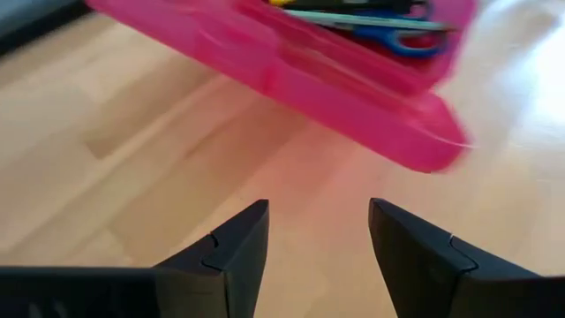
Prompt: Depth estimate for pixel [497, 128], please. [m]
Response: 0.270 m

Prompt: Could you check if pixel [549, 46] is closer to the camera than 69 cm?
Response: Yes

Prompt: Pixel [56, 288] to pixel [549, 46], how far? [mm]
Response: 466 mm

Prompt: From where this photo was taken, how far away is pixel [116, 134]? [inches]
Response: 9.2 in

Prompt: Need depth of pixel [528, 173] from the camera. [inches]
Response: 9.9 in

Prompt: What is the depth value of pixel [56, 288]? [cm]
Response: 3.7 cm

